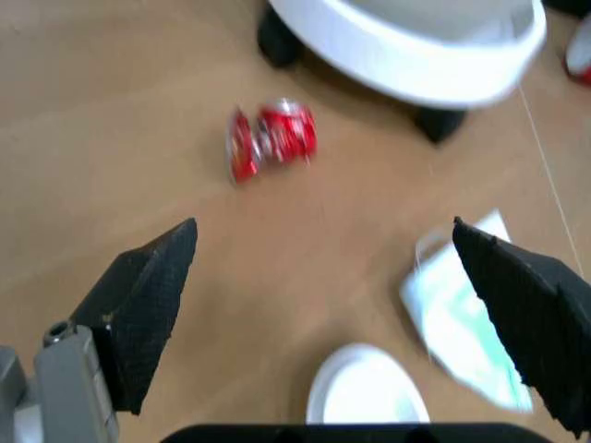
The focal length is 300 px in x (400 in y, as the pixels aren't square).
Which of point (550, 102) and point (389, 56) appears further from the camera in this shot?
point (550, 102)

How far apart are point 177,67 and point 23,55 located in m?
0.17

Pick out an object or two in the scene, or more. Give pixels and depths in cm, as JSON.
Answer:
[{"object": "round white lid", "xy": [365, 401], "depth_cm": 22.8}, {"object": "crushed red can", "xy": [272, 138], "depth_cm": 29.0}]

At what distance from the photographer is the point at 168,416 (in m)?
0.21

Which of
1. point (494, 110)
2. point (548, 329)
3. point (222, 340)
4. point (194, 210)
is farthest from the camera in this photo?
point (494, 110)

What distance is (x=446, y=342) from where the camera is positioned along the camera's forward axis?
251 millimetres

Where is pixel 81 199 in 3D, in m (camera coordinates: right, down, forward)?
(-0.193, -0.018, 0.270)

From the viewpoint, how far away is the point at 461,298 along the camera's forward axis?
251mm

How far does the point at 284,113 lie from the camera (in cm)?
30.0

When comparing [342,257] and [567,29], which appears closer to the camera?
[342,257]

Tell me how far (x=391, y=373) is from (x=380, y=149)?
0.664 feet

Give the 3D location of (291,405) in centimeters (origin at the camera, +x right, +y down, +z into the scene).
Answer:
(-0.1, 10.4, 22.7)

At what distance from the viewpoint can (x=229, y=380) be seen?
0.23 m

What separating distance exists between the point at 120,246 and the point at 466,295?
298 millimetres

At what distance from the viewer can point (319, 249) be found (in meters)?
0.29

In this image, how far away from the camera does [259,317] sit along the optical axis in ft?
0.83

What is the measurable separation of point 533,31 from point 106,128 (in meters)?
0.47

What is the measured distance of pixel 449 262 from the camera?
0.25m
